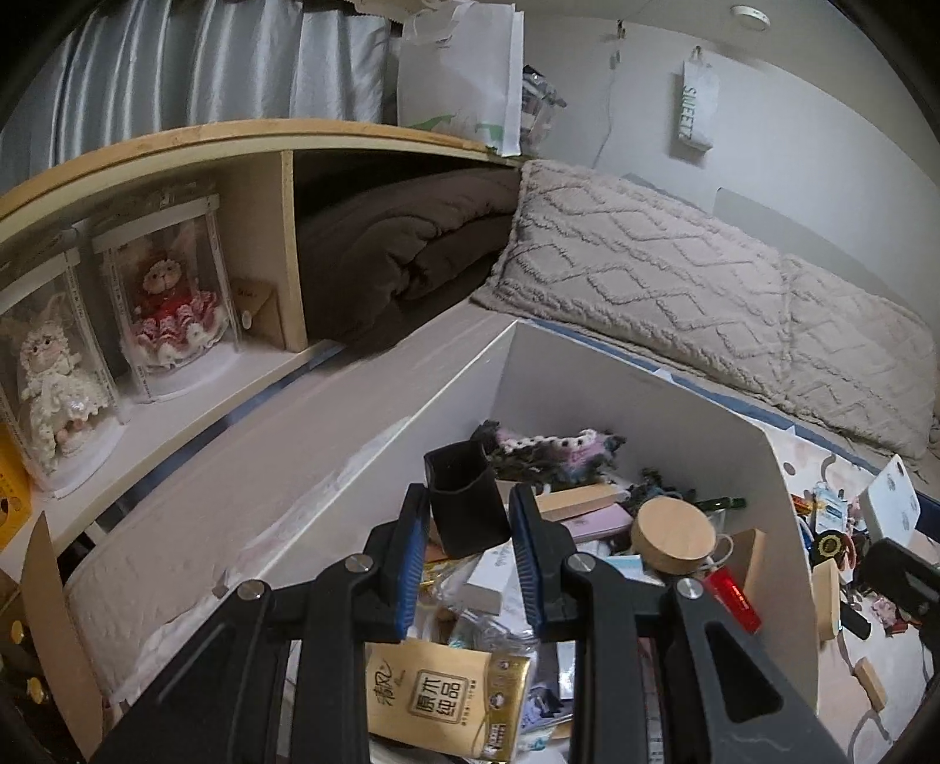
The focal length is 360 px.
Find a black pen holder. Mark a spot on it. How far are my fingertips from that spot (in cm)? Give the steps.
Where the fingertips would meet: at (465, 498), depth ~ 13.1 cm
Black pen holder: at (464, 499), depth ~ 10.3 cm
Ahead = object depth - fingertip depth = 10.3 - 13.1 = -2.8 cm
Right of the fingertips ~ 0.0 cm
Down from the fingertips ~ -0.7 cm
Straight-line distance = sqrt(ahead**2 + right**2 + down**2) = sqrt((-2.8)**2 + 0.0**2 + (-0.7)**2) = 2.9 cm
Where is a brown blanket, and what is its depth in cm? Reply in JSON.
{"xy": [399, 253], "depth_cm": 39.8}
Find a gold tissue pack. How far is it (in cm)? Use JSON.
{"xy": [446, 699], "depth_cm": 11.3}
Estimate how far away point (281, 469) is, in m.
0.30
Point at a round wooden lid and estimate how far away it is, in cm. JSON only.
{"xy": [672, 535], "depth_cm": 21.1}
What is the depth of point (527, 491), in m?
0.11
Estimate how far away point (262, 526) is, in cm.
24.6
